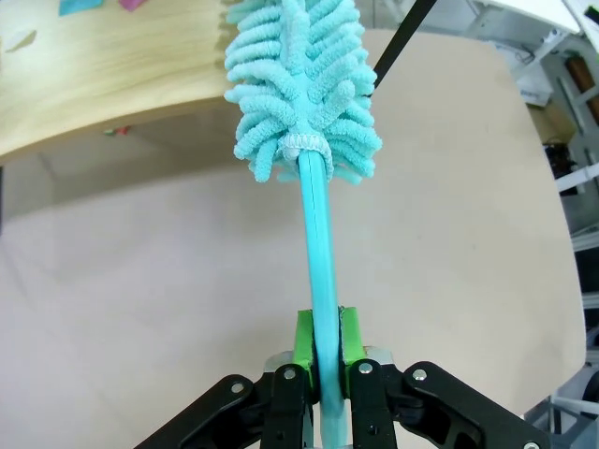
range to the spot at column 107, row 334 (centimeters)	29.3
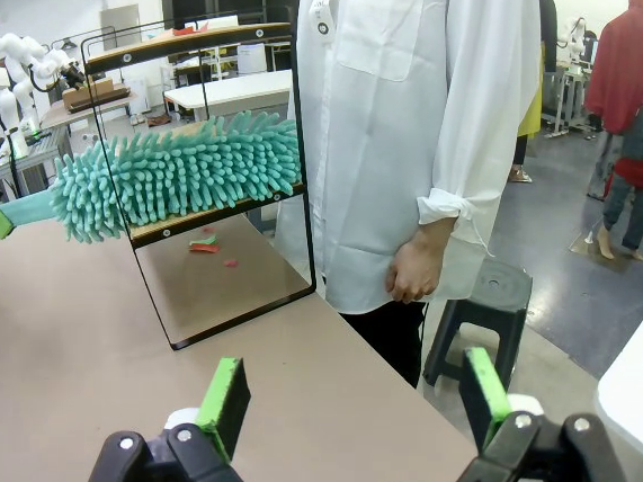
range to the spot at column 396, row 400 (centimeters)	40.0
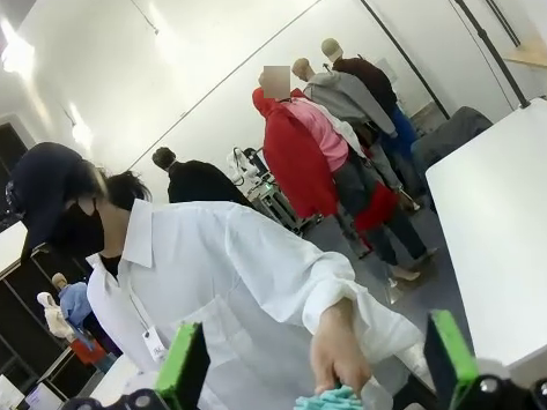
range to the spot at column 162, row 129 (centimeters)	528.2
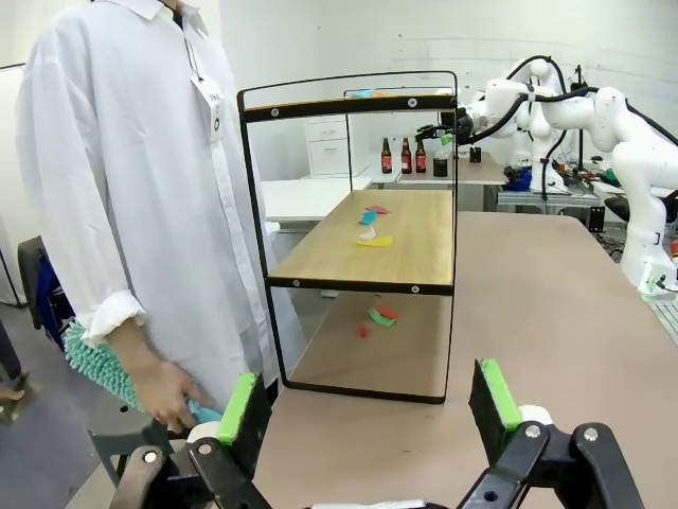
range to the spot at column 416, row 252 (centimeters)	43.9
